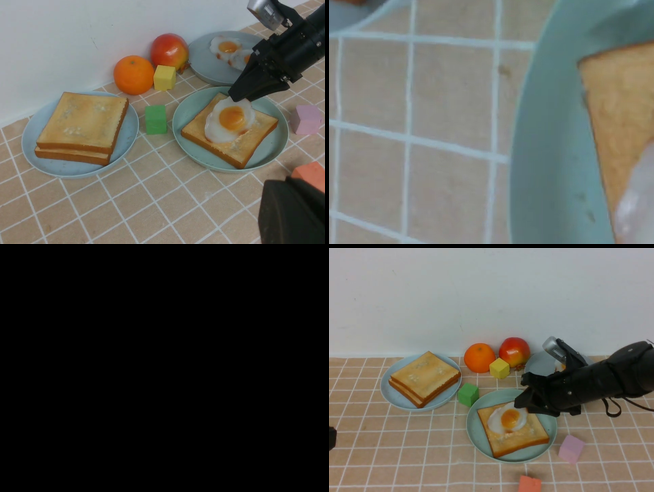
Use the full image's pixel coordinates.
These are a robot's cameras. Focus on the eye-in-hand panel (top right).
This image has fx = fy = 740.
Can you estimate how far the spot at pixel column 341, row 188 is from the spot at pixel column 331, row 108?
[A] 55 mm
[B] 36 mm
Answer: [B]
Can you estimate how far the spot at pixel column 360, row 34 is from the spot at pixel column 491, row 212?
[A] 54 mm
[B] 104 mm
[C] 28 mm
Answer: [B]
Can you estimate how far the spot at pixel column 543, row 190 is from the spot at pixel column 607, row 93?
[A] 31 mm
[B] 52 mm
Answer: [B]
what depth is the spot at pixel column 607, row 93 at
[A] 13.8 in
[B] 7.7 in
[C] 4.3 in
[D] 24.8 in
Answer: [B]
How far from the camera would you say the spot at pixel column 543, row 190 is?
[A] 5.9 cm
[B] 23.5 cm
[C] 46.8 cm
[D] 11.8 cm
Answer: [B]
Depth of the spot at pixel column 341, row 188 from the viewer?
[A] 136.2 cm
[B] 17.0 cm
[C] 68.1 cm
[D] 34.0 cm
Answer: [D]
